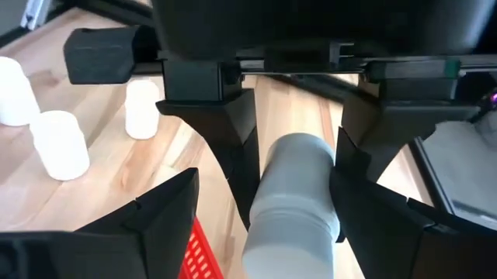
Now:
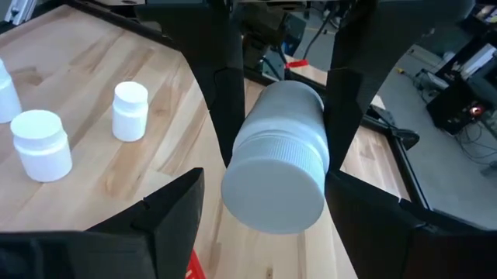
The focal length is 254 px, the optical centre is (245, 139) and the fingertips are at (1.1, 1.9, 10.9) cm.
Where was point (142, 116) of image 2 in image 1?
[154, 115]
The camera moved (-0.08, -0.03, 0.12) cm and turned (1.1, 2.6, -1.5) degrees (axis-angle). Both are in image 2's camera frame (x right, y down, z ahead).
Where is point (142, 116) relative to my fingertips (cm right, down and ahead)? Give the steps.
In image 1: (154, 115)
Lens distortion: small
With the camera's turn undone = (154, 115) rotated by (-1.1, -2.6, 1.5) degrees = (142, 117)
Disparity in y = 117 - 116 = 1 px, too small to triangulate
Depth ≈ 30.9 cm
Right of the camera = (x - centre x) * depth / focal length = (142 - 245) * 30.9 / 254 = -12.5 cm
Down from the camera = (y - centre y) * depth / focal length = (116 - 139) * 30.9 / 254 = -2.8 cm
Offset = (right, down, depth) - fingertips = (-12.5, -2.8, 30.9) - (1.1, 1.9, 10.9) = (-13.6, -4.7, 20.0) cm
Between the fingers? no
